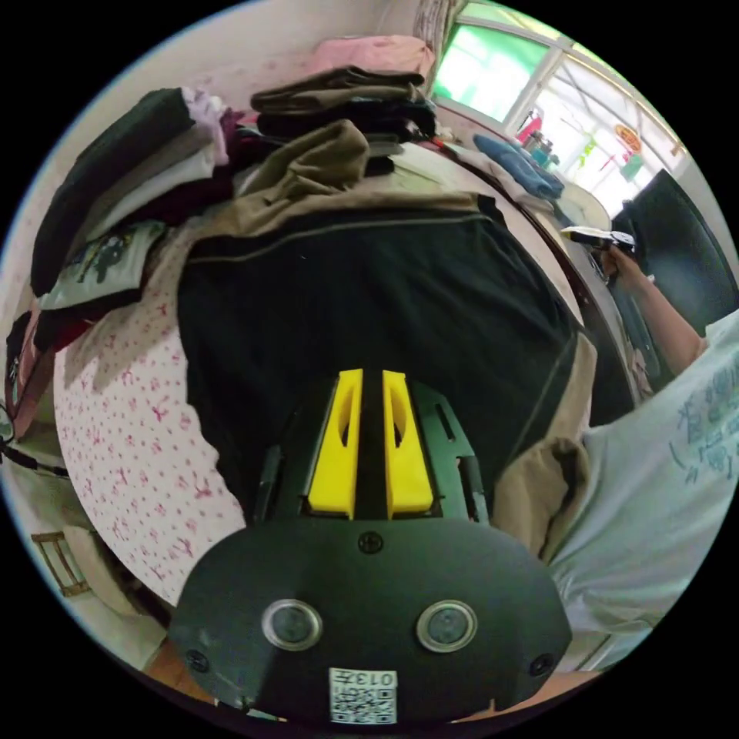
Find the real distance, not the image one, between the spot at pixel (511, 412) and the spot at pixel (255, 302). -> Approximately 37.3 centimeters
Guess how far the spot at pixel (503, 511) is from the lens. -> Approximately 20.2 centimeters
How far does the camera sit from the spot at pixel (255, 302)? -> Approximately 23.3 centimeters
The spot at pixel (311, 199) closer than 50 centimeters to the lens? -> Yes
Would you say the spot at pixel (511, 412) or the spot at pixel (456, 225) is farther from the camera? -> The spot at pixel (456, 225)
